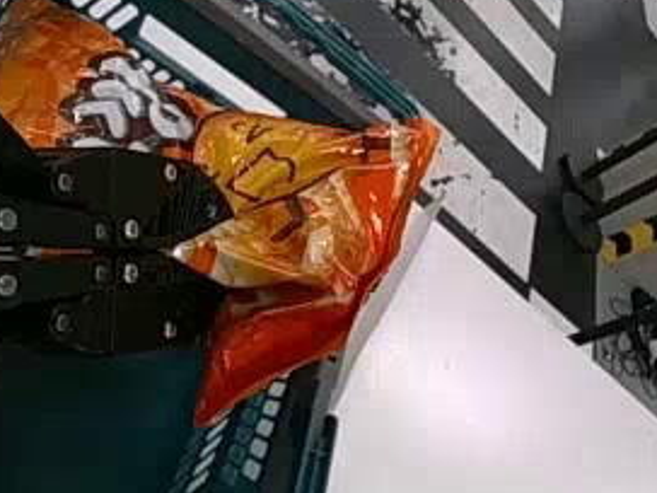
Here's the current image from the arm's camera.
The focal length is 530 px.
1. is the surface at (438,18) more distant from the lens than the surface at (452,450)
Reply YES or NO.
YES.
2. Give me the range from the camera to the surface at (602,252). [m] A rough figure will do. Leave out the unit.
2.5
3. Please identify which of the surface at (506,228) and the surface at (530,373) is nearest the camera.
surface at (530,373)
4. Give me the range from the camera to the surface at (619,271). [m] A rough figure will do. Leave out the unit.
2.5
